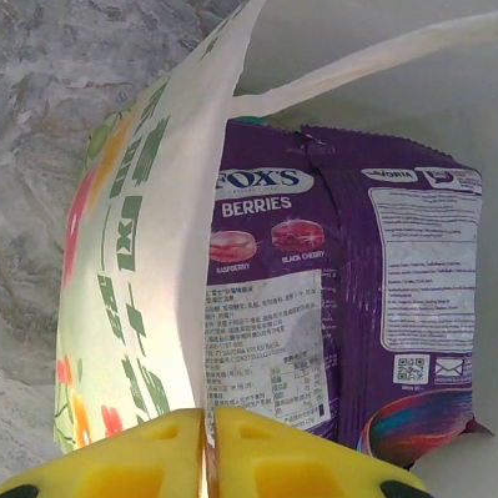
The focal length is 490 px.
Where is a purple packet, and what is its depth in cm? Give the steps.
Pixel: (407, 201)
Endpoints: (389, 136), (424, 453)
Span in pixels = sqrt((424 - 389)^2 + (453 - 136)^2) = 319 px
Actual span ≈ 12.8 cm
Depth = focal length * actual span / span in pixels = 490 * 12.8 / 319 = 19.7 cm
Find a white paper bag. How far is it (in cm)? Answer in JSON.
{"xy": [489, 85], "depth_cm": 20.3}
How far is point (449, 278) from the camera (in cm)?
18.1
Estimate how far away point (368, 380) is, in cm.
17.8
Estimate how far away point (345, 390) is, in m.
0.178
